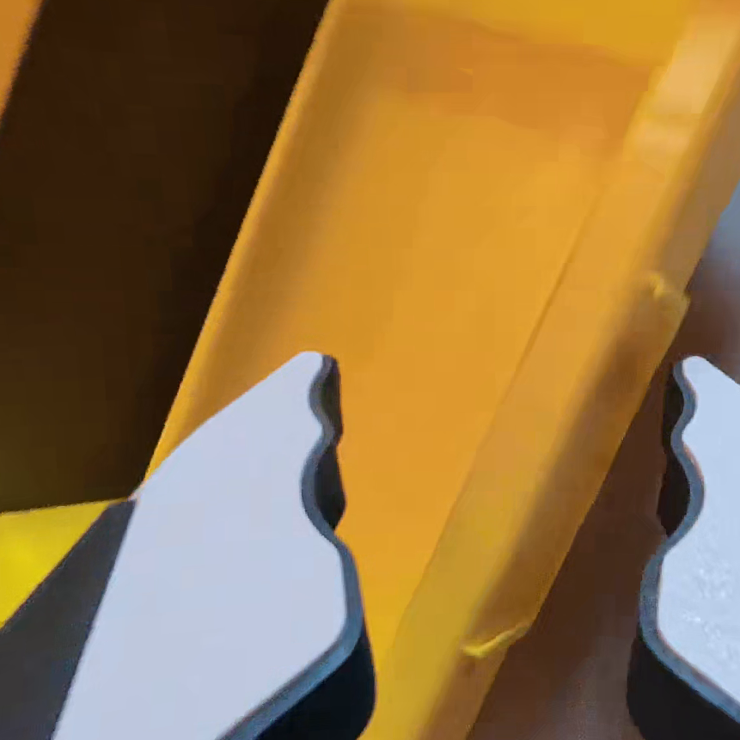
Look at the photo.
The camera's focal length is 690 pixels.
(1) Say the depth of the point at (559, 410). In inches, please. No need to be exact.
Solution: 5 in, roughly.
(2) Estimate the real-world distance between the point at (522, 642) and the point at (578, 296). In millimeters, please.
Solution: I'd say 100 mm.
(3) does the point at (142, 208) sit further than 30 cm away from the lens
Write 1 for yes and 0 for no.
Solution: 0
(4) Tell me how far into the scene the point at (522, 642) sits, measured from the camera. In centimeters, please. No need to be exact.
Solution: Its depth is about 17 cm.
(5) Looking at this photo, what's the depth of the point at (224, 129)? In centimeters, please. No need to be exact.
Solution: That's 22 cm.
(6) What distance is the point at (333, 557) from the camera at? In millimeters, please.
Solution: Somewhere near 83 mm.
